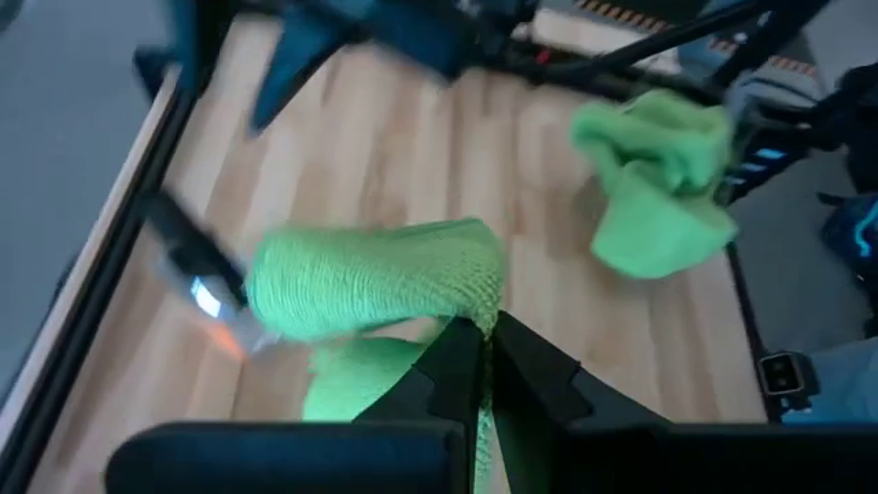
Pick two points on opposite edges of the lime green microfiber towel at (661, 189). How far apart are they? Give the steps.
Real span ≈ 21.0 cm
Edges: (644, 94), (676, 271)
Span in the image = √((676 - 644)² + (271 - 94)²) = 180 px
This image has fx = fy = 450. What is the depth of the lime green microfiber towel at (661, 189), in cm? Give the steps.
Depth = focal length × real span / span in the image = 450 × 21.0 / 180 = 52.5 cm
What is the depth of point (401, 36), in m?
0.168
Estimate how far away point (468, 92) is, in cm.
64.5
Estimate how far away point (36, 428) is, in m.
0.357
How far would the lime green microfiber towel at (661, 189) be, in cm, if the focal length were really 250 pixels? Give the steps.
Depth = focal length × real span / span in the image = 250 × 21.0 / 180 = 29.2 cm
